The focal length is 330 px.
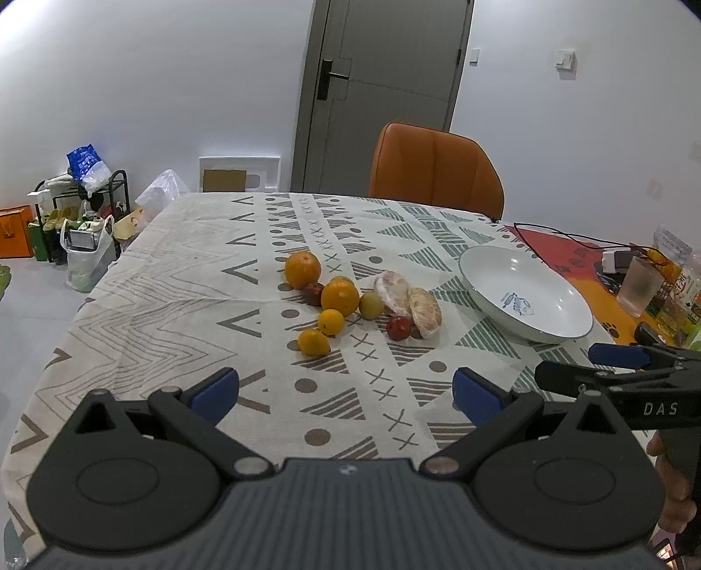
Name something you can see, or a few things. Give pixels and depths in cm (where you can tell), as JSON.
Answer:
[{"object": "plastic cup", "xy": [642, 285]}, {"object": "rack", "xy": [120, 177], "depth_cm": 141.2}, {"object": "green fruit", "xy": [371, 305], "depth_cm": 32.5}, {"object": "orange chair", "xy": [434, 171], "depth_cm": 91.5}, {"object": "empty white plate", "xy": [565, 325], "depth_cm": 36.0}]

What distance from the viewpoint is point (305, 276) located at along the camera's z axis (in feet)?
1.127

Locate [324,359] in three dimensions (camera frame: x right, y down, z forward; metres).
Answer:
(-0.020, 0.058, 0.279)

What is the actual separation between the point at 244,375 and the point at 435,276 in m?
0.281

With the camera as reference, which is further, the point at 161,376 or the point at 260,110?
the point at 260,110

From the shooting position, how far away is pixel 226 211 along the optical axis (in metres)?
0.504

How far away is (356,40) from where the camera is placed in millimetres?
1323

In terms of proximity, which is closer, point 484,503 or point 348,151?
point 484,503

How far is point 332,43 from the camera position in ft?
4.314

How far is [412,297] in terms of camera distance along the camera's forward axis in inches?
13.28

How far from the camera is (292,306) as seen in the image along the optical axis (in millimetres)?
334

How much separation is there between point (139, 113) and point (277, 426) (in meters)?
1.847

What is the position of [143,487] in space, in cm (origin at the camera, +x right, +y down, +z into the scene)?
(-3.9, 3.7, 4.5)

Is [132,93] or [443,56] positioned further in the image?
[443,56]

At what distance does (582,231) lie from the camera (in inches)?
35.22

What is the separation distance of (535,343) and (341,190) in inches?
64.12

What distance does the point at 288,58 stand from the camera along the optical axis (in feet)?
4.355

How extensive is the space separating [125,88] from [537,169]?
2.040 m
